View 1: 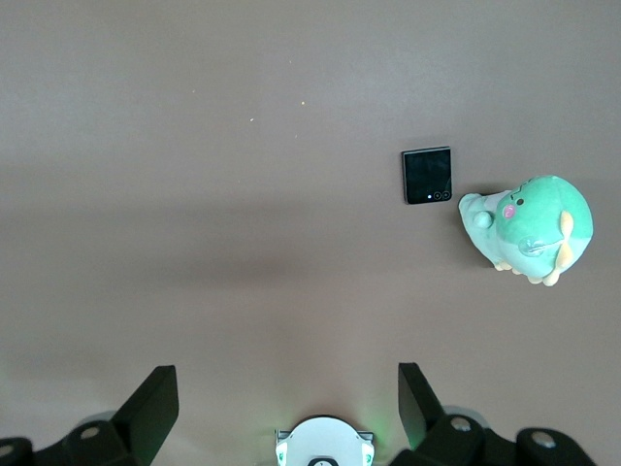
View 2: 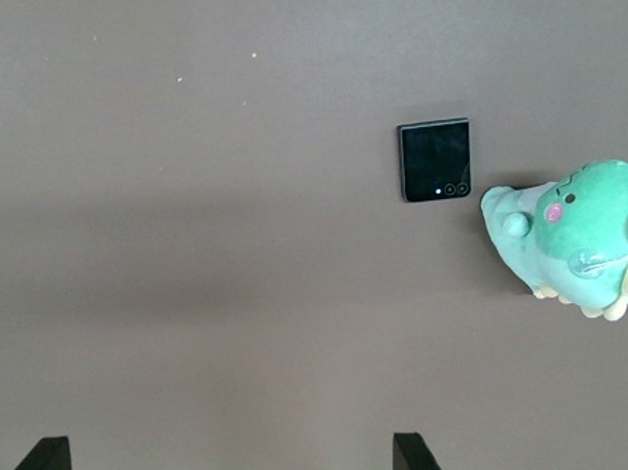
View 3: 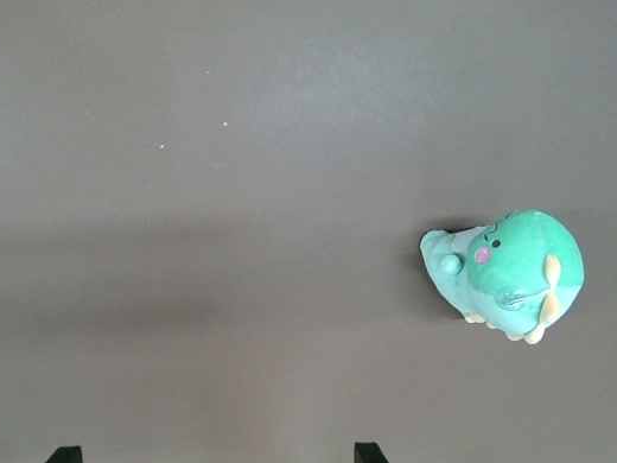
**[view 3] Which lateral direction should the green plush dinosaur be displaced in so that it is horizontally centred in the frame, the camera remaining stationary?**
left

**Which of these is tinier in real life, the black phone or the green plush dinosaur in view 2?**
the black phone

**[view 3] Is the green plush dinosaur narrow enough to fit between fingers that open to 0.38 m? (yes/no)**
yes

